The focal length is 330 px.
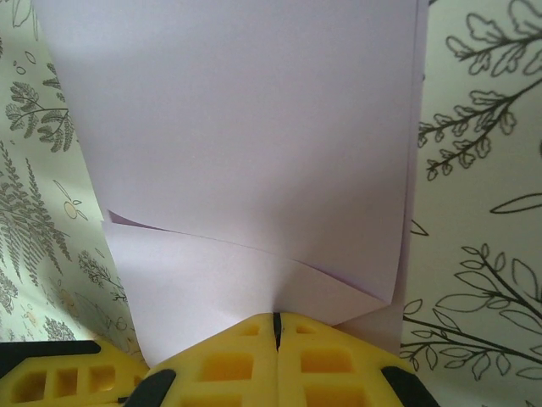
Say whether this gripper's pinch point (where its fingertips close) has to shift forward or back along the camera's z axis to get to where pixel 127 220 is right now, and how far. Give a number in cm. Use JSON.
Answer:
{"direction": "forward", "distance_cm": 2.2}

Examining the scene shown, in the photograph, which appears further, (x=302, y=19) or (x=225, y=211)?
(x=225, y=211)

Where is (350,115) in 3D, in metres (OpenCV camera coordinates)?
(0.015, -0.017, 0.063)

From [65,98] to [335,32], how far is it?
9.5cm

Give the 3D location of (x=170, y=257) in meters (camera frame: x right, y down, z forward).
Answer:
(-0.034, 0.018, 0.109)

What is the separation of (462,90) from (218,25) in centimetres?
4.9

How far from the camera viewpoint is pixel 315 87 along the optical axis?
0.064 meters

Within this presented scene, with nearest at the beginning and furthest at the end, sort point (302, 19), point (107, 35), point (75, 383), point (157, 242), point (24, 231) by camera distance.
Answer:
point (302, 19) < point (107, 35) < point (157, 242) < point (75, 383) < point (24, 231)

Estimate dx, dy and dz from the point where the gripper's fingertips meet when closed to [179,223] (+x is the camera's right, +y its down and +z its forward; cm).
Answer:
(-2.9, -3.0, 0.7)

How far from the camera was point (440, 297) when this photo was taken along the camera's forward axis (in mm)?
66

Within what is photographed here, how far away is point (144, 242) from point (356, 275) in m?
0.074

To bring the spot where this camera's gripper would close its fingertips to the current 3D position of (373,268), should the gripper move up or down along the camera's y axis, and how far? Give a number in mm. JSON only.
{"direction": "up", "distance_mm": 21}

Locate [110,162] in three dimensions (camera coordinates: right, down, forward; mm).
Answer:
(-53, -13, 108)

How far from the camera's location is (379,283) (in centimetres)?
7.3

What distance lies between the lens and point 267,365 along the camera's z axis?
64mm

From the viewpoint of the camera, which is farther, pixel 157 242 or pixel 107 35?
pixel 157 242

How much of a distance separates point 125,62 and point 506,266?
0.098m

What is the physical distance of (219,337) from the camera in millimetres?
75

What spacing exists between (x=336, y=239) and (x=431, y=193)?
23mm

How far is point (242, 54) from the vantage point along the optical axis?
0.069 m

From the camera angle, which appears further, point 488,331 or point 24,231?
point 24,231

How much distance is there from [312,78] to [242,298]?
64 millimetres

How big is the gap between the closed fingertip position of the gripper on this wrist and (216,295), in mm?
23

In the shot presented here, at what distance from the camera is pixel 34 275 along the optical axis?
7.50 inches

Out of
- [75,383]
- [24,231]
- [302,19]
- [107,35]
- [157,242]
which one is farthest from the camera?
[24,231]

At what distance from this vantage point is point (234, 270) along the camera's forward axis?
0.095 metres

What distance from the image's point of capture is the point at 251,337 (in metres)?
0.075
